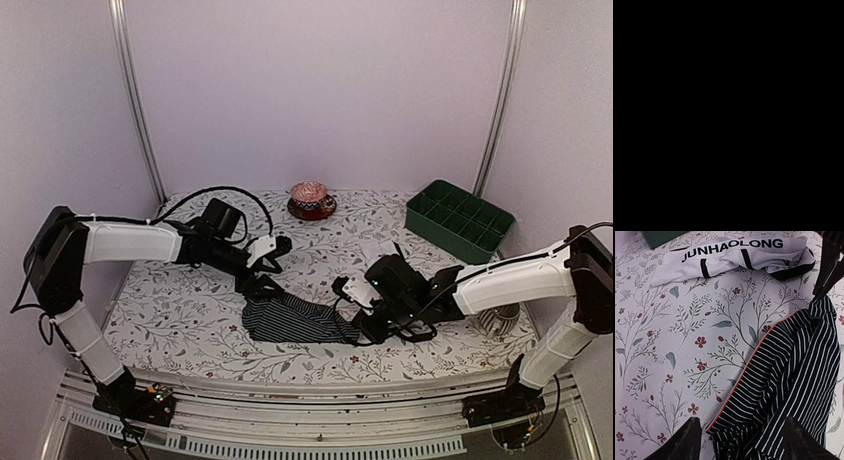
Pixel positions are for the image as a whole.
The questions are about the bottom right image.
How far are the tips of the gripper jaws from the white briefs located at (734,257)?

The white briefs located at (734,257) is 10.3 inches away.

